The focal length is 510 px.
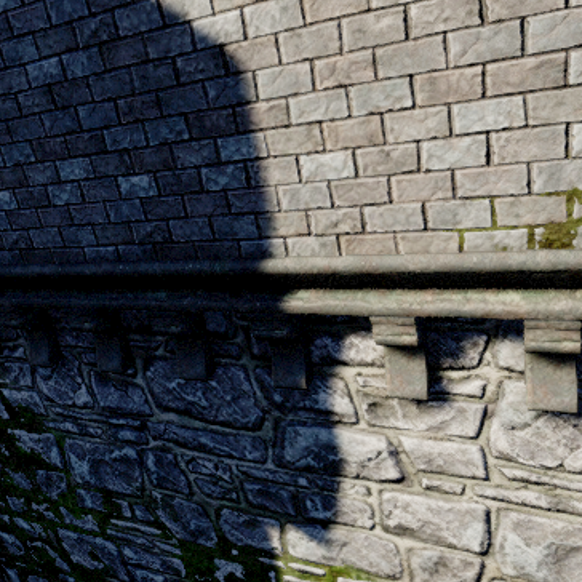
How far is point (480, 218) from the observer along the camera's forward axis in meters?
3.03

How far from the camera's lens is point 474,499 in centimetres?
463

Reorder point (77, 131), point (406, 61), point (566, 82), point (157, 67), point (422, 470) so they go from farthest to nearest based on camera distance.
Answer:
point (422, 470), point (77, 131), point (157, 67), point (406, 61), point (566, 82)

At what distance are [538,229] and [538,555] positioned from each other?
3.15 m

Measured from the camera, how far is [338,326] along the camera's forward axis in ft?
14.2

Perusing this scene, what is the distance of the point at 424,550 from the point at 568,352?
271 cm

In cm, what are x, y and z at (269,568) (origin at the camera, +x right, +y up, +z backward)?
(-25, -306, -611)

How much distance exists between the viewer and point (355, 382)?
452cm

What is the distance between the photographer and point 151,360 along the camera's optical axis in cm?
532

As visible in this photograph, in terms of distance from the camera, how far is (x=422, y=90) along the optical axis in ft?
9.21

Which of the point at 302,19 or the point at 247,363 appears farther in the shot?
the point at 247,363

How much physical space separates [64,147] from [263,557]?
4.84 m

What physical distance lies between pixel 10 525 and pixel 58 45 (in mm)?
7411

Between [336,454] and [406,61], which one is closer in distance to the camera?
[406,61]

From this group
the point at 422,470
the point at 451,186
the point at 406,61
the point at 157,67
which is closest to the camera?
the point at 406,61

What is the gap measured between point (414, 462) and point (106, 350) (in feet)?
10.3

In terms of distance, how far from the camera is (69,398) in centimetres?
611

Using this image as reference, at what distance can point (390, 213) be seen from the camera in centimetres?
320

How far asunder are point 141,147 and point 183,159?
0.35 meters

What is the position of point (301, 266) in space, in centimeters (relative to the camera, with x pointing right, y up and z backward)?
(7, 19, -353)

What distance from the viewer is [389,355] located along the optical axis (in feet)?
13.5

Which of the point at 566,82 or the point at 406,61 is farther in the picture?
the point at 406,61

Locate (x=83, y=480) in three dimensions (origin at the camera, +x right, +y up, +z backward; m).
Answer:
(-2.65, -2.37, -6.74)
